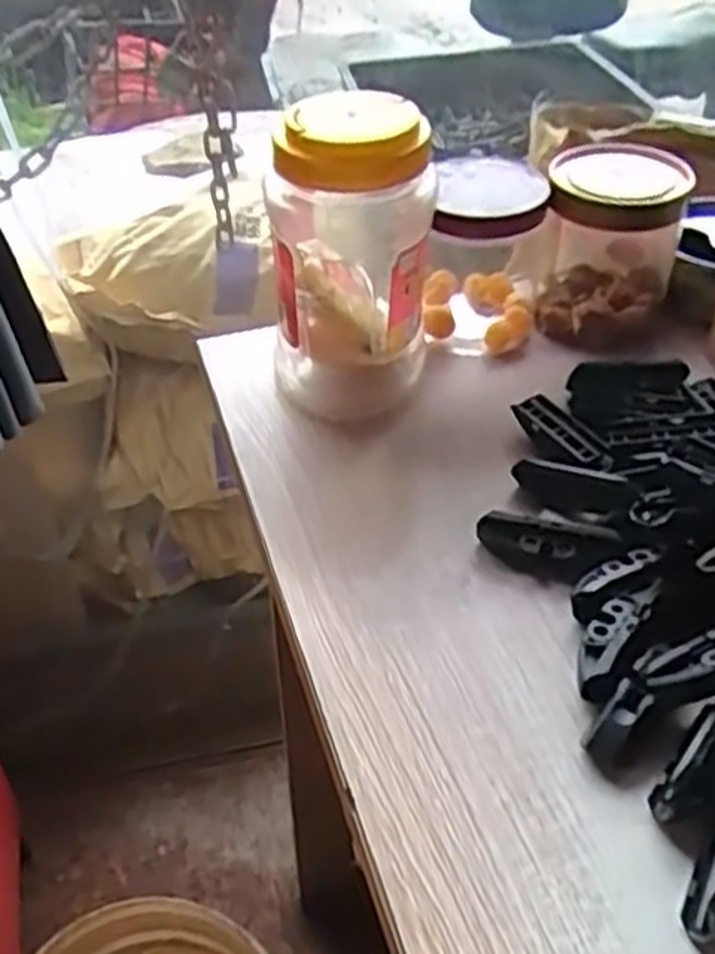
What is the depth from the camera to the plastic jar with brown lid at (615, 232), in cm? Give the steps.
Edge pixels: (618, 142), (618, 344)
Actual span across the view ≈ 13.1 cm
Apparent span = 344 - 142 = 202 px
Focal length ≈ 950 px
Depth = focal length * actual span / apparent span = 950 * 13.1 / 202 = 61.6 cm
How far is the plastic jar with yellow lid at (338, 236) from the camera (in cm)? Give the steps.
Edge pixels: (348, 91), (348, 421)
Actual span across the view ≈ 19.8 cm
Apparent span = 421 - 91 = 330 px
Depth = focal length * actual span / apparent span = 950 * 19.8 / 330 = 57.0 cm
